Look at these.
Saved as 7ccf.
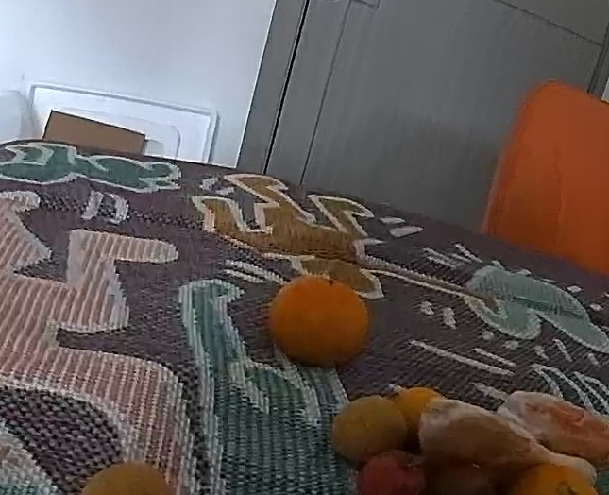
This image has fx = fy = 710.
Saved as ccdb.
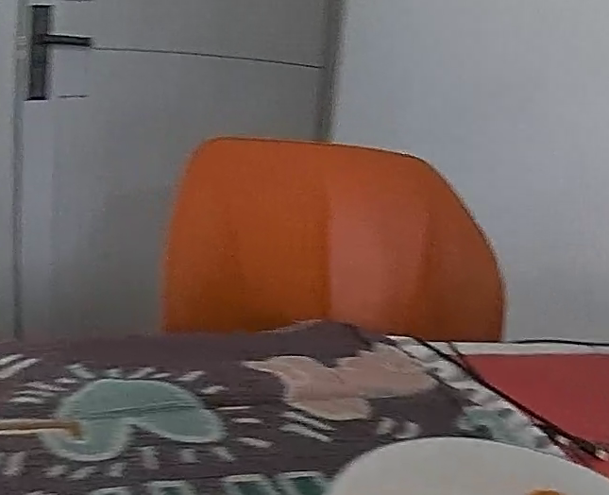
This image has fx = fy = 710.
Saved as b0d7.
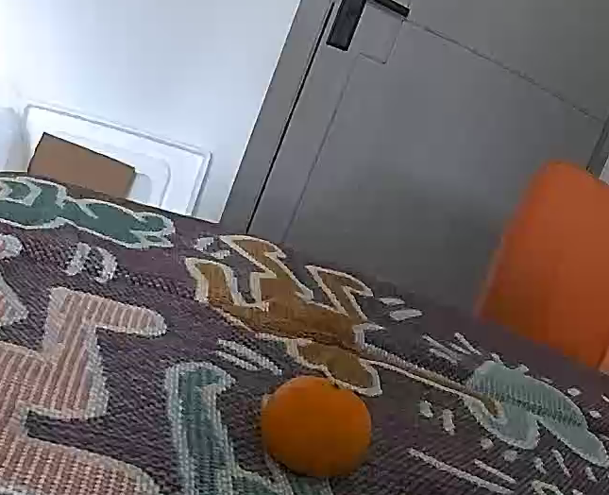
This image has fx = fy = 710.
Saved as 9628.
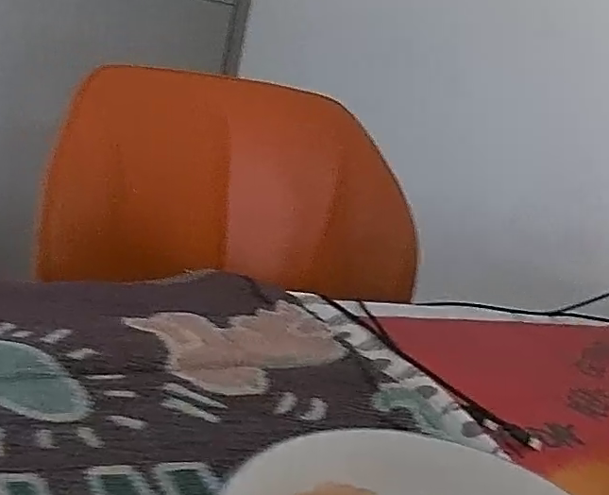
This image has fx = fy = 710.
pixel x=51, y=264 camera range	65.0 centimeters.
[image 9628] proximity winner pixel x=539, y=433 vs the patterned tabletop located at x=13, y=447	The patterned tabletop located at x=13, y=447.
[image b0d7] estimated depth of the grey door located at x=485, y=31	166.0 centimeters.
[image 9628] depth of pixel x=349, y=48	142.0 centimeters.
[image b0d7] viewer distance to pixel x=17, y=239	35.3 centimeters.
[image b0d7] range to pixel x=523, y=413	41.5 centimeters.
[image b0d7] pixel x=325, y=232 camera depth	177.9 centimeters.
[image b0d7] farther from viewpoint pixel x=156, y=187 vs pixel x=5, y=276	Pixel x=156, y=187.
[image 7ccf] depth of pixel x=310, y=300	29.8 centimeters.
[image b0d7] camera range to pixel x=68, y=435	22.4 centimeters.
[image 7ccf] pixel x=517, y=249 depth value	58.3 centimeters.
